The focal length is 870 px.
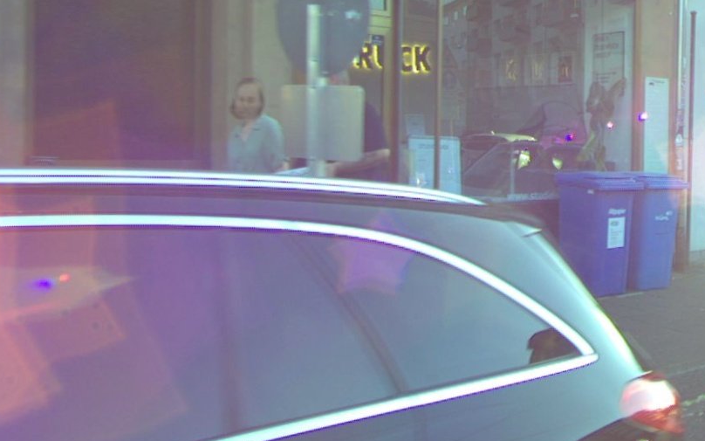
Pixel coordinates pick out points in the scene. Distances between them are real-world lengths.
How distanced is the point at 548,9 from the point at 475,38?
1.42 meters

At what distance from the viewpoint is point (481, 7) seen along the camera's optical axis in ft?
37.0

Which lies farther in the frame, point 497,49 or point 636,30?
point 497,49

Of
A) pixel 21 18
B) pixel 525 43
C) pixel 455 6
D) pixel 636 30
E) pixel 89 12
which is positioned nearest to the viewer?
pixel 21 18

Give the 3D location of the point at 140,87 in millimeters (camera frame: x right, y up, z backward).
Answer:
(-1460, 909, -6327)

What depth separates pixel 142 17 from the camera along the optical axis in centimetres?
624

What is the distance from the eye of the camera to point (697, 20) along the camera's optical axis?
8.90 m

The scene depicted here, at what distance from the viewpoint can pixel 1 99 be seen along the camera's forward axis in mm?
5553

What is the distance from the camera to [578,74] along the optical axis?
8.77 m

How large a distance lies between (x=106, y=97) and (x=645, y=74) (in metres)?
5.25

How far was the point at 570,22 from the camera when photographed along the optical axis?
9872 mm

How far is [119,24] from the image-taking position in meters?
6.17

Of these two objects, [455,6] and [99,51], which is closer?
[99,51]

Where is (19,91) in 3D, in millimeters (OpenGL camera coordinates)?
(-1995, 772, -5614)

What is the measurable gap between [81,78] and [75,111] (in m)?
0.22

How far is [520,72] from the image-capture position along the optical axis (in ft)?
34.8

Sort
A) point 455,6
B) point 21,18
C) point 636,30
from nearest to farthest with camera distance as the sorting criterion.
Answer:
point 21,18, point 636,30, point 455,6

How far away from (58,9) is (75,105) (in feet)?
2.01

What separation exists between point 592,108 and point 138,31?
4.80m

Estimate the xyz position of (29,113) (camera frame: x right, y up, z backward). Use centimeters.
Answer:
(-207, 69, -601)

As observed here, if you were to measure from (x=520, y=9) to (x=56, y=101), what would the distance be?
6.36 m

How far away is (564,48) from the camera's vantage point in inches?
391
